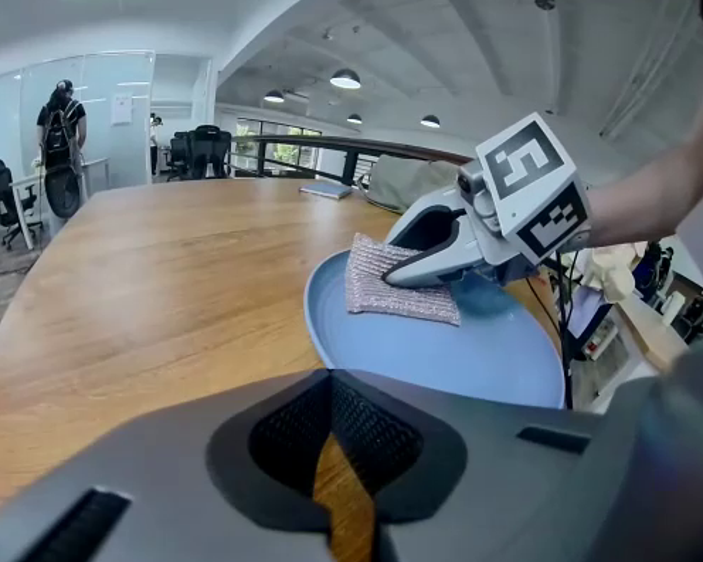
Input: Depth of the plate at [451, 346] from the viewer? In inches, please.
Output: 7in
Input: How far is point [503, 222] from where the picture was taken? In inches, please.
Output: 5in
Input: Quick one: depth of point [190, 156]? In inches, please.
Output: 67in
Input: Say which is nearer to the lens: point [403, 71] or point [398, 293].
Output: point [398, 293]
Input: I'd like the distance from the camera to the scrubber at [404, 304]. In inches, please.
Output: 8in
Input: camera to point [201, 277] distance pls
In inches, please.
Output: 8in
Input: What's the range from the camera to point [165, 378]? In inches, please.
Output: 4in
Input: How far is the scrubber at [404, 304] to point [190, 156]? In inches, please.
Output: 105in
